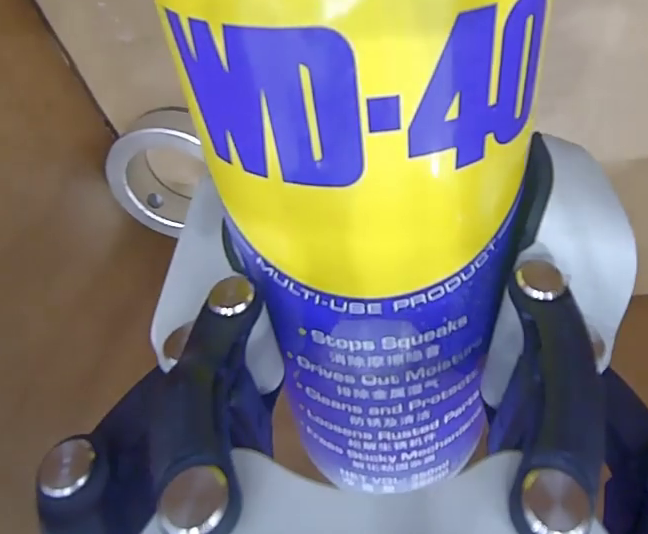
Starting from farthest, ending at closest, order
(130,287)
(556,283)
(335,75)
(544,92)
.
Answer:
(130,287) > (544,92) > (556,283) > (335,75)

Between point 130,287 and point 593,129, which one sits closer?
point 593,129

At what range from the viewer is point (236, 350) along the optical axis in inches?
3.55

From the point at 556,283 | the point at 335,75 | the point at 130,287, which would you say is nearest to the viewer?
the point at 335,75

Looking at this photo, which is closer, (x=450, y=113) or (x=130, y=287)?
(x=450, y=113)

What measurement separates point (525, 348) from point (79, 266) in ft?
0.48

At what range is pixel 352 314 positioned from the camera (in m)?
0.09

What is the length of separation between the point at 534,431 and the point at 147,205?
15.9 cm

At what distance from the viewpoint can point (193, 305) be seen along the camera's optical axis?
0.10m

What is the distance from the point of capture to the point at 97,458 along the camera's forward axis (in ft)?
0.28

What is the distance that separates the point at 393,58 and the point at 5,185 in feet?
0.44

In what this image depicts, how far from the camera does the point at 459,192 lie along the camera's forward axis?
2.80 inches

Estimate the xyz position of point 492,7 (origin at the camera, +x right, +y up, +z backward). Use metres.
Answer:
(0.021, 0.033, -0.054)

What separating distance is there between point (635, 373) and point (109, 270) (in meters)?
0.21

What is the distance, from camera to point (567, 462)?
0.206 feet

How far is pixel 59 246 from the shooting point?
164mm

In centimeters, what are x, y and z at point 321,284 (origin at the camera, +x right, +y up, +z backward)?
(-0.1, -0.3, -8.4)

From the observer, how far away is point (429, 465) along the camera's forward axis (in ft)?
0.40

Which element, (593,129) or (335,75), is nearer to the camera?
(335,75)

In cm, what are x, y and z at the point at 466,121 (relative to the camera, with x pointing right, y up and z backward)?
(2.0, 2.0, -6.4)

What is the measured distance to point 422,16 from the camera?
5.3cm

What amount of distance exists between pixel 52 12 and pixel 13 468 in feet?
0.44

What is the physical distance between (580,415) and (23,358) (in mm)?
149
